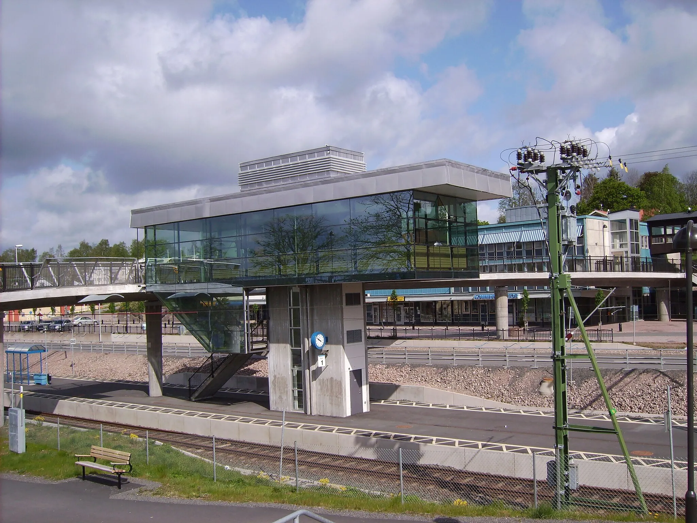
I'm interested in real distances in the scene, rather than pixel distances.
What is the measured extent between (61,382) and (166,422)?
67.9 feet

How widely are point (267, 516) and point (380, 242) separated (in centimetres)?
1216

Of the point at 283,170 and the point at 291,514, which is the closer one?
the point at 291,514

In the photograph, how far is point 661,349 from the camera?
3297 cm

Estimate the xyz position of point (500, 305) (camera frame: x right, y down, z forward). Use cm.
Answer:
(1214, 356, 4884)

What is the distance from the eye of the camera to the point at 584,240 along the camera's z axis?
53.9 m

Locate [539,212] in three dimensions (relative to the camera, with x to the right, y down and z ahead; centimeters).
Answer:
(509, -130, 1625)

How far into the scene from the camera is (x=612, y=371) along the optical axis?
90.8 ft

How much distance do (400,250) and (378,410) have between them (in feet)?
25.8

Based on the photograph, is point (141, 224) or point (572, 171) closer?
point (572, 171)

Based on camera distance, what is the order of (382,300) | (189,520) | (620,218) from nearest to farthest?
(189,520), (620,218), (382,300)

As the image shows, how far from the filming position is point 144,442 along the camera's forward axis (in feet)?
72.5

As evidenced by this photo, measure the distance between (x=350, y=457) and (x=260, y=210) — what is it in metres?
11.5

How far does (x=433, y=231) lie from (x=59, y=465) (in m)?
14.8

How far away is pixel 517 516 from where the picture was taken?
13.1 meters

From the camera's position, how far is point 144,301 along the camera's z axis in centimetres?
3350

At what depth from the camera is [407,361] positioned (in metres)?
35.8

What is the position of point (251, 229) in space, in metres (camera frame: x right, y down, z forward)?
(-4.26, -1.40, 26.81)

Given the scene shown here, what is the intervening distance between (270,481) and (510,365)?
17885mm

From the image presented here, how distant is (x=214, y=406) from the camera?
29.2m

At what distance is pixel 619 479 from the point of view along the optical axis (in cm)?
1511

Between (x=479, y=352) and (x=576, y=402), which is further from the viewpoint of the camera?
(x=479, y=352)

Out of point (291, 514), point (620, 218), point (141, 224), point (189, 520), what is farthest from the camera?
point (620, 218)
